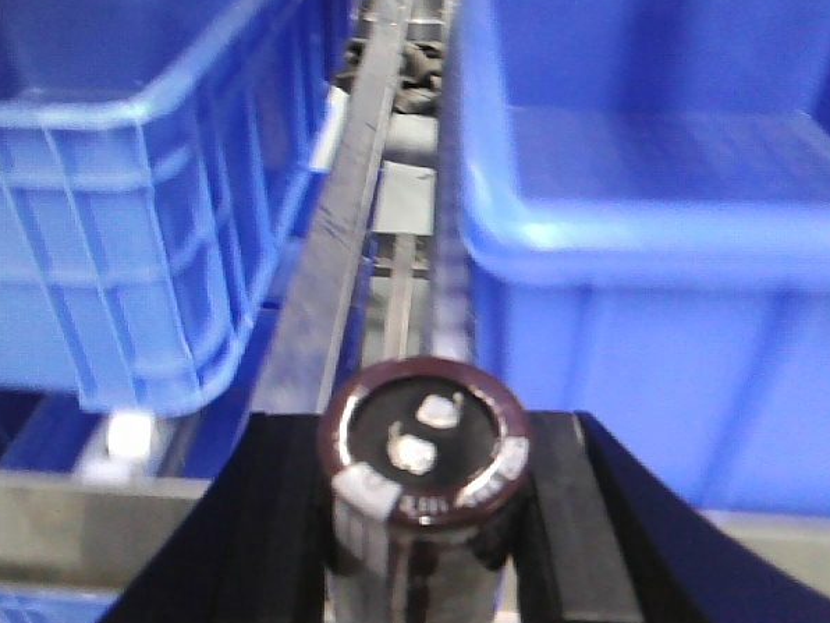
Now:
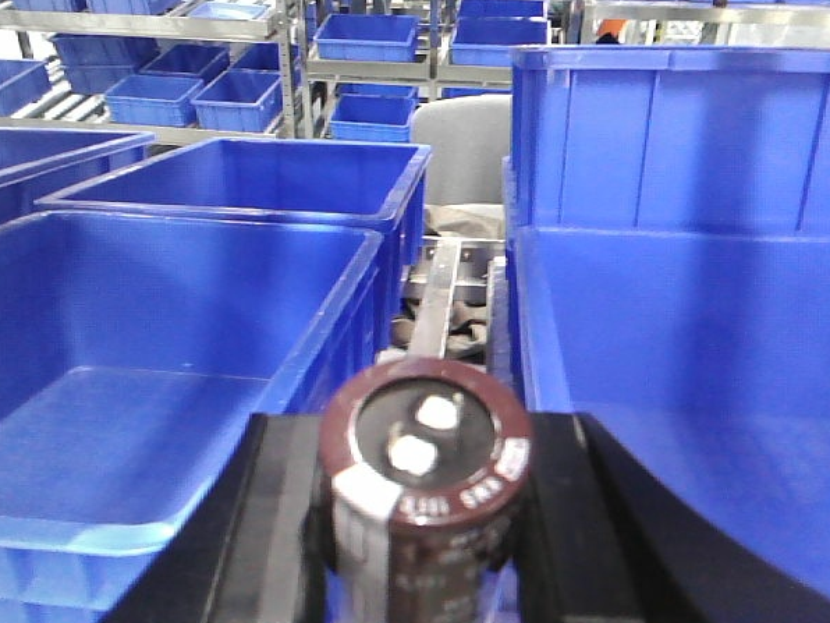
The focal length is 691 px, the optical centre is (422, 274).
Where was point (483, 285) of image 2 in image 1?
[440, 22]
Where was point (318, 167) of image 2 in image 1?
out of view
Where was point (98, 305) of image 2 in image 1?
[38, 21]
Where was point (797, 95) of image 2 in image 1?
out of view
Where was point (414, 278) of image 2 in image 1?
[367, 16]
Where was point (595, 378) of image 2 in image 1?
[541, 80]
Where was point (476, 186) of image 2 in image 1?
out of view
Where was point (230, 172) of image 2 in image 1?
out of view
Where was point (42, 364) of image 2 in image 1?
out of view
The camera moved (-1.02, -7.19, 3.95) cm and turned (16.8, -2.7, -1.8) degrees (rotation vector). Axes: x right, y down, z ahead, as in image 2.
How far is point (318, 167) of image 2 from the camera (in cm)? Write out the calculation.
Match in image 1: out of view, so can't triangulate
Estimated depth ≈ 98.0 cm
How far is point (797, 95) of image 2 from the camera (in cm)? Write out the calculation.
Match in image 1: out of view, so can't triangulate
Estimated depth ≈ 55.5 cm
